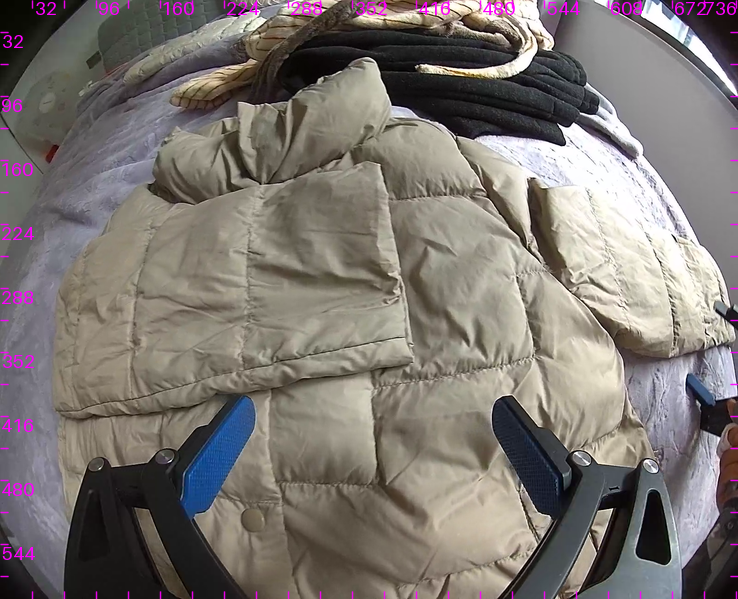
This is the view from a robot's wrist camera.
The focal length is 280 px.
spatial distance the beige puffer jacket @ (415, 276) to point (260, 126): 7.1 inches
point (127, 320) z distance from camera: 6.1 inches
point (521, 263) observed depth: 6.6 inches
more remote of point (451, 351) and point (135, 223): point (135, 223)
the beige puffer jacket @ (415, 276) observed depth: 6.3 inches
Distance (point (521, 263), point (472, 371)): 3.2 inches
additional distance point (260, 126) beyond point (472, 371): 1.7 inches
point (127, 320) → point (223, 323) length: 3.8 inches
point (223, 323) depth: 5.9 inches
